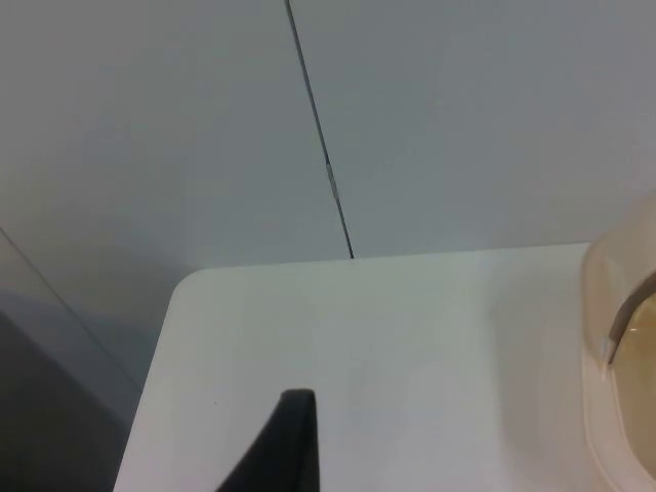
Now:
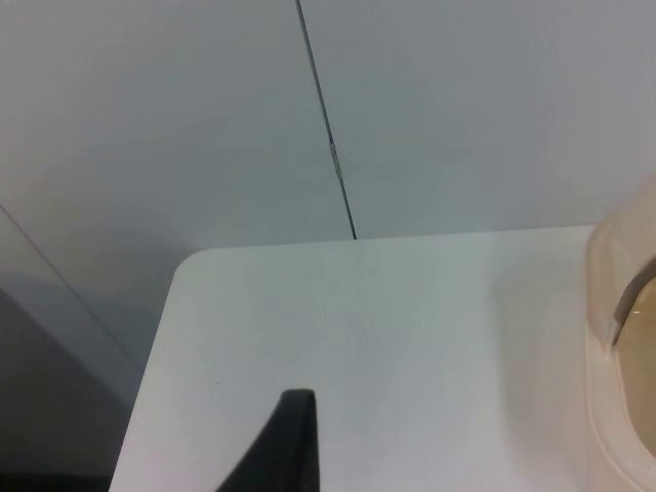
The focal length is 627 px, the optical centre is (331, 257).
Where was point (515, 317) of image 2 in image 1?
[512, 335]
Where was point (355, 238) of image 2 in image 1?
[351, 257]
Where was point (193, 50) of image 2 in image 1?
[190, 74]
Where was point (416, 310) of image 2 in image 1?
[414, 328]
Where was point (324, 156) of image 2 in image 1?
[320, 176]
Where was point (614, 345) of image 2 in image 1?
[610, 365]
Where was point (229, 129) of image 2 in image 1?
[226, 151]
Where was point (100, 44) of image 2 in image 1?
[99, 69]
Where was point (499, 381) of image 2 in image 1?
[497, 400]
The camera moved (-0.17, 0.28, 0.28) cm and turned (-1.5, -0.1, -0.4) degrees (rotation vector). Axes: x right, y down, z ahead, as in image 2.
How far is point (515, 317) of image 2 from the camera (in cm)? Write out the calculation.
Match in image 1: (512, 335)
Lens distortion: small
With the camera's turn undone = (512, 335) rotated by (1.5, 0.1, 0.4) degrees = (512, 320)
Shift in x = 512 - 515 = -3 px, too small to triangulate
Estimated depth ~ 63.1 cm
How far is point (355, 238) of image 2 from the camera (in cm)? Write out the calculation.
Match in image 1: (351, 257)
Lens distortion: small
With the camera's turn undone = (351, 257) rotated by (1.5, 0.1, 0.4) degrees = (352, 241)
Shift in x = 352 - 355 = -3 px, too small to triangulate
Estimated depth ~ 73.1 cm
